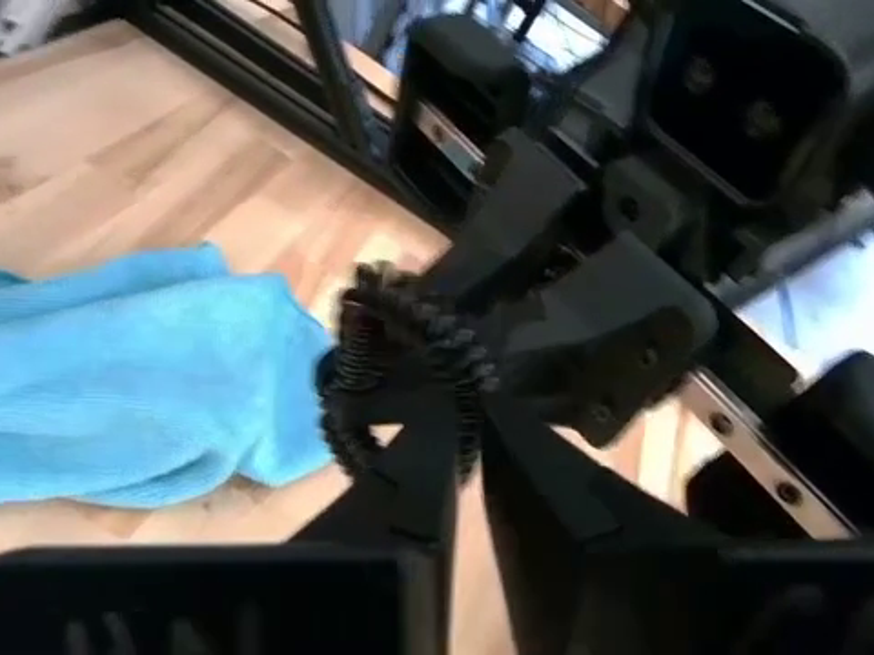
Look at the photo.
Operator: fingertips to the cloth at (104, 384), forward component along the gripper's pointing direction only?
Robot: 13.2cm
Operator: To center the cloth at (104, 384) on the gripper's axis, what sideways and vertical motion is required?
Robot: left 14.8cm; down 5.8cm
